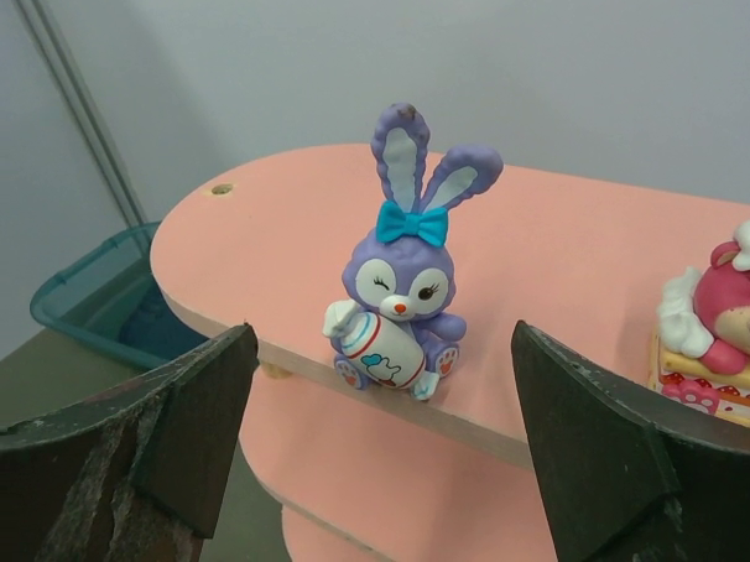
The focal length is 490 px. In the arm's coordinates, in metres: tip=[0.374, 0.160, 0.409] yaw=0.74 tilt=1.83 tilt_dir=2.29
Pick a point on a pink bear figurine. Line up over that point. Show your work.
Pink bear figurine: pixel (724, 317)
Going straight down, the gripper lands at: (383, 334)
Offset right in the image ≈ 0.096 m
Offset up in the image ≈ -0.009 m (measured parallel to the ground, though from here the point appears above the landing spot)
Image right, in the arm's axes = (cos(yaw), sin(yaw)) = (cos(0.74), sin(0.74)) = (0.738, 0.674)
Image up, in the arm's axes = (-sin(yaw), cos(yaw)) = (-0.674, 0.738)
Move = offset right × image right + offset up × image up = 0.096 × (0.738, 0.674) + (-0.009) × (-0.674, 0.738) = (0.077, 0.058) m
New position = tip + move = (0.374, 0.160) + (0.077, 0.058) = (0.451, 0.218) m
Length of the move = √(0.077² + 0.058²) = 0.096 m
Lined up before the move (within 0.02 m)? 0.096 ≥ 0.02, so no
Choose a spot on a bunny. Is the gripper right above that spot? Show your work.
Bunny: pixel (397, 277)
Going straight down, the gripper lands at: (383, 334)
Offset right in the image ≈ 0.005 m
Offset up in the image ≈ 0.009 m
Image right, in the arm's axes = (cos(yaw), sin(yaw)) = (cos(0.74), sin(0.74)) = (0.738, 0.674)
Image up, in the arm's axes = (-sin(yaw), cos(yaw)) = (-0.674, 0.738)
Move = offset right × image right + offset up × image up = 0.005 × (0.738, 0.674) + 0.009 × (-0.674, 0.738) = (-0.002, 0.010) m
New position = tip + move = (0.374, 0.160) + (-0.002, 0.010) = (0.372, 0.170) m
Length of the move = √((-0.002)² + 0.010²) = 0.010 m
Lined up (within 0.02 m)? 0.010 < 0.02, so yes
